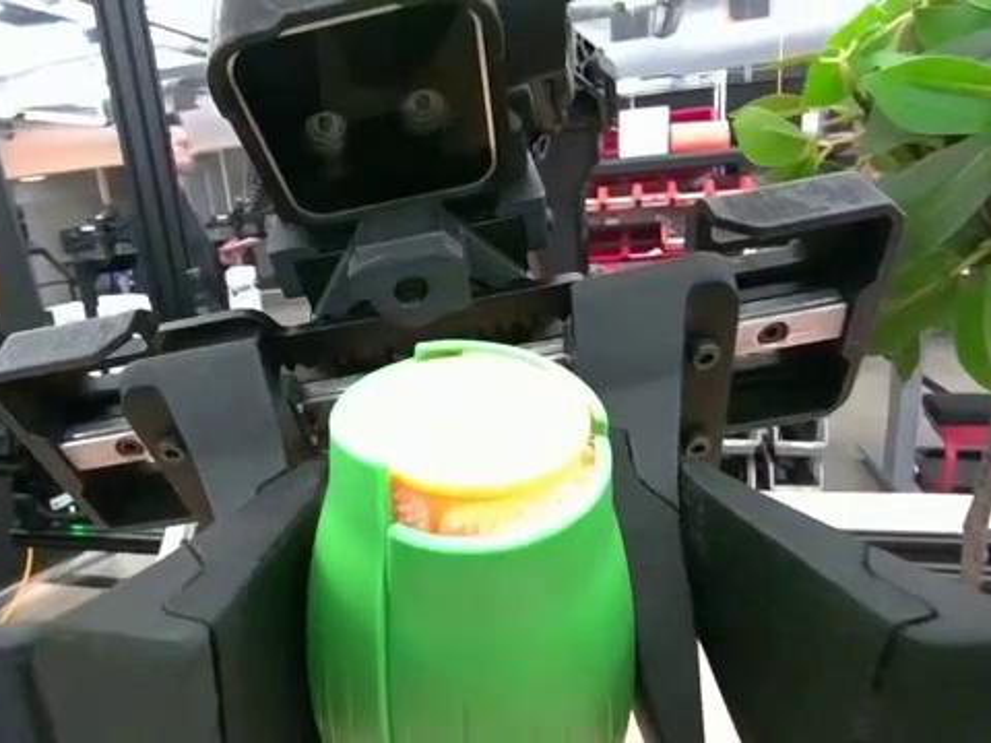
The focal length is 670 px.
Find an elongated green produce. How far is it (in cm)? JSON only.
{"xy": [473, 636], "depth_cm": 6.9}
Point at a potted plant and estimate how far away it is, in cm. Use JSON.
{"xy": [946, 89], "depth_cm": 18.7}
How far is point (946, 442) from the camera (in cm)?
218.6
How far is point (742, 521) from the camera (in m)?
0.082
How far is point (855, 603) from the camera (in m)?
0.063
